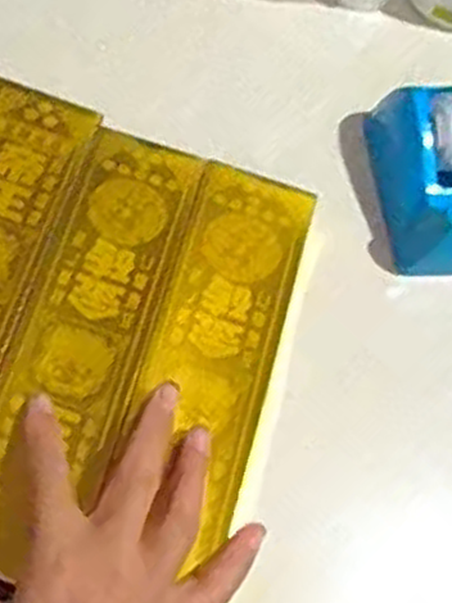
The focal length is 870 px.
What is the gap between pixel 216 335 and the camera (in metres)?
0.472

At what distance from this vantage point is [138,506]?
39.8 centimetres

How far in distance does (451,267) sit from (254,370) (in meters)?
0.150

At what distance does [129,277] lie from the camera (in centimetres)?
47.3

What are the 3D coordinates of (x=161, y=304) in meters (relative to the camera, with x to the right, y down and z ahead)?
(-0.036, 0.001, 0.472)

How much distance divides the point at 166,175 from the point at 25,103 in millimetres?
95

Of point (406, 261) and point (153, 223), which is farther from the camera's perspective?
point (406, 261)

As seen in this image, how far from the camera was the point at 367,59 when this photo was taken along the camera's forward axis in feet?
2.025

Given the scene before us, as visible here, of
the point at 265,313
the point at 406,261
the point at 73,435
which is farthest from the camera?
the point at 406,261

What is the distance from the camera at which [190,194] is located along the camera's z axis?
49.7cm

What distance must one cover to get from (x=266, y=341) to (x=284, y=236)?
6.4cm

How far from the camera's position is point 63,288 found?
46.5 cm

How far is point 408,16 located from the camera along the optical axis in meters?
0.615

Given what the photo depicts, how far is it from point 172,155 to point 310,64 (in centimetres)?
15.9

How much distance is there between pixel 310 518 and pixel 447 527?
84 millimetres

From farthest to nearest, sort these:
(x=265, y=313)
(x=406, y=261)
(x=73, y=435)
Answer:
1. (x=406, y=261)
2. (x=265, y=313)
3. (x=73, y=435)

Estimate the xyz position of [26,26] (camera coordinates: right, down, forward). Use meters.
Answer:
(-0.135, -0.188, 0.568)

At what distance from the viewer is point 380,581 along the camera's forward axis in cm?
56.3

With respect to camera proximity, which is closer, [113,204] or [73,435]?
[73,435]

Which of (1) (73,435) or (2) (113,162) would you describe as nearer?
(1) (73,435)

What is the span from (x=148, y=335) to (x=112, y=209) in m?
0.076

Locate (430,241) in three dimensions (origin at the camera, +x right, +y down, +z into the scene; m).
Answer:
(0.118, -0.036, 0.527)

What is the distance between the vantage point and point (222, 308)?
47.9 centimetres
